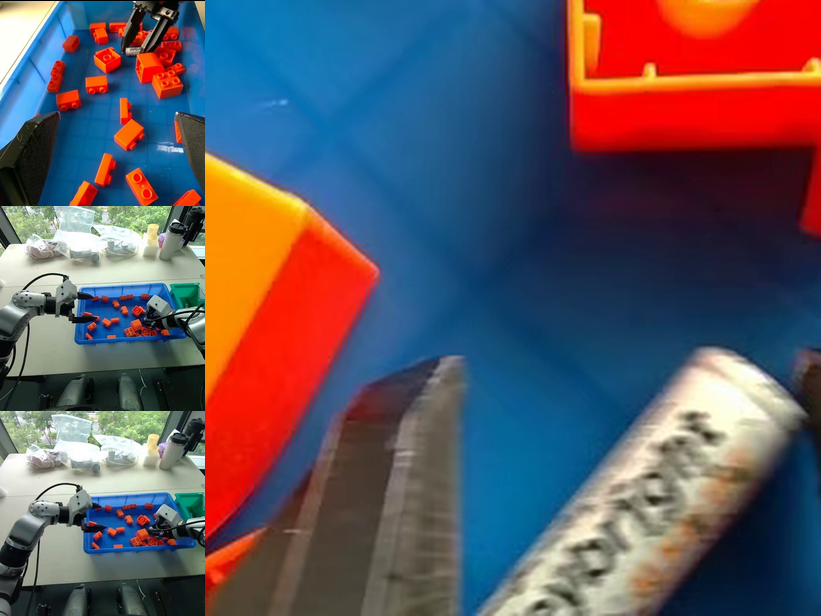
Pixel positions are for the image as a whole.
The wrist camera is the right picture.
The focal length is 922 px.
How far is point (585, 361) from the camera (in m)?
0.112
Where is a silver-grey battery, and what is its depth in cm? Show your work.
Pixel: (610, 589)
Edge pixels: (555, 520), (660, 608)
Size in pixels = √((660 − 555)² + (608 − 520)²) = 137 px
Actual size ≈ 1.4 cm
Distance from the camera = focal length × actual size / size in pixels = 922 × 1.4 / 137 = 9.4 cm
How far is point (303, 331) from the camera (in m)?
0.099
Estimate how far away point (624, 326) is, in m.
0.112
